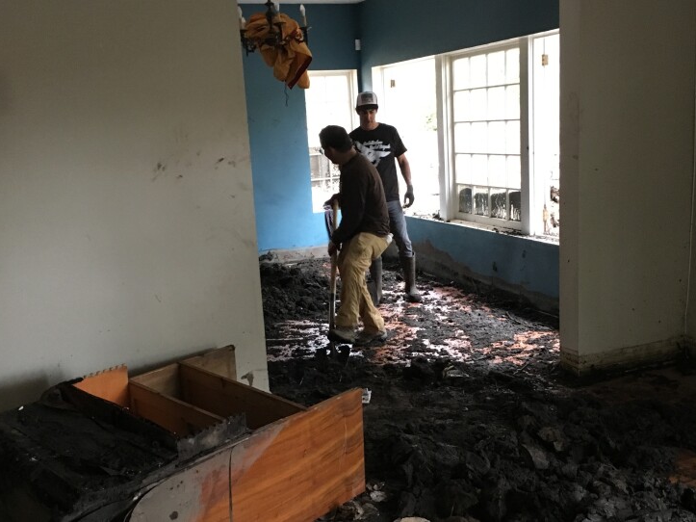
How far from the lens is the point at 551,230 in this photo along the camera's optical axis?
5227 mm

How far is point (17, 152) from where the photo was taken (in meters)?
2.56

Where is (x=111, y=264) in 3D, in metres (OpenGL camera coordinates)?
(-0.97, -0.01, -2.78)

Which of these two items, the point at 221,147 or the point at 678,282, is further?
the point at 678,282

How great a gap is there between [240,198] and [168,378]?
834mm

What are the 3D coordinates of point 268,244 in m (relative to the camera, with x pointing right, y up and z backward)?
(-0.88, 0.19, -7.44)

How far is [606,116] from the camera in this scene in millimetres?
3577

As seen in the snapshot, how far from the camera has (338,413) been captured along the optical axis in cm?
247

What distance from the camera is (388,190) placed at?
5.68 meters

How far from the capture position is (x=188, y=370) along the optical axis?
286 cm

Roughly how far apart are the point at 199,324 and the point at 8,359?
76cm

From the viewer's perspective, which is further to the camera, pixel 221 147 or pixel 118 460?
pixel 221 147

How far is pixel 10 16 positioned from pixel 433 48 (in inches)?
167

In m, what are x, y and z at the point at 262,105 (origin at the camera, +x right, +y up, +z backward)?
(-0.91, 1.66, -7.18)

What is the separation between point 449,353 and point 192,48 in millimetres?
2501

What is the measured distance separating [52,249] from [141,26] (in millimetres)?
957

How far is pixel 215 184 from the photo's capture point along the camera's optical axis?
9.61 ft

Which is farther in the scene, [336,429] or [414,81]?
[414,81]

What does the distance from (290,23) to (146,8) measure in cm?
107

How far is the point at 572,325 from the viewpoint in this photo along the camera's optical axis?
3.77 m

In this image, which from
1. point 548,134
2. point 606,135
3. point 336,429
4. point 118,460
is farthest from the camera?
point 548,134

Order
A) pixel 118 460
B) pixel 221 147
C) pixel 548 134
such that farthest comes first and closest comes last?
pixel 548 134, pixel 221 147, pixel 118 460

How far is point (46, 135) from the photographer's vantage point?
2602 mm
